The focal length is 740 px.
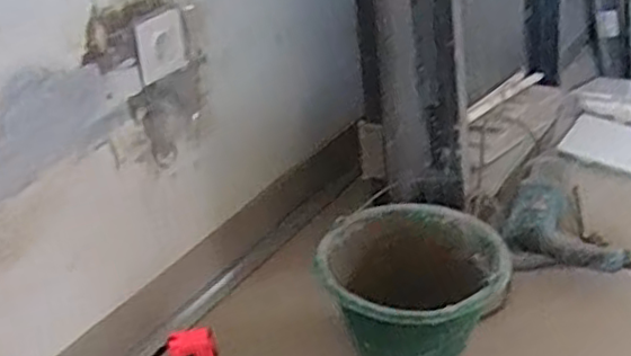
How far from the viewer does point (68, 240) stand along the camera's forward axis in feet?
3.194

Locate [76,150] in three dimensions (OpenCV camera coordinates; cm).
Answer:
(-31.1, -3.6, 95.4)

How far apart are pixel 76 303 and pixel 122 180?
0.184 metres

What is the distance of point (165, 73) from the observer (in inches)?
41.92

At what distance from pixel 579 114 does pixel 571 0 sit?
35.9 cm

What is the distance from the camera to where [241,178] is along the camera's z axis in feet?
4.229

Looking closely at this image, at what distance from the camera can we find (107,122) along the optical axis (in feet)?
3.267

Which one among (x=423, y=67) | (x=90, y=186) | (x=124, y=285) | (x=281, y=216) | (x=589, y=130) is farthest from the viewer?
(x=589, y=130)

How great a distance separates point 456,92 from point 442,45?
0.085 metres

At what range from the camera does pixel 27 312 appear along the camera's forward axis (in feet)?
3.114

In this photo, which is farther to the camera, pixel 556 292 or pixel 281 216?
pixel 281 216

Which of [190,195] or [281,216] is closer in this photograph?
[190,195]

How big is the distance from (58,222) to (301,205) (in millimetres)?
606

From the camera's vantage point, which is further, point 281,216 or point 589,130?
point 589,130

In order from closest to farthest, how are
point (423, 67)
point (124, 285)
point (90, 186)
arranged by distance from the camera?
point (90, 186) → point (124, 285) → point (423, 67)

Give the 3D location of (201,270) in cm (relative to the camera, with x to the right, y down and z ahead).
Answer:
(-19.4, 15.8, 125.2)

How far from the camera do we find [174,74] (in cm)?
108.3

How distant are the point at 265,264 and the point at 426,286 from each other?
33.8 centimetres

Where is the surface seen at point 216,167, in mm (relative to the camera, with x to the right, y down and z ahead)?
(-164, -18, 1228)

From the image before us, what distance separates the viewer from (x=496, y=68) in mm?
1708

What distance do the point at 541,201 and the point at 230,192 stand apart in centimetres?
56.2

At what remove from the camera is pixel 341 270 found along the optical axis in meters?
1.153

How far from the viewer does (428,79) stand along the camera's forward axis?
1254 millimetres
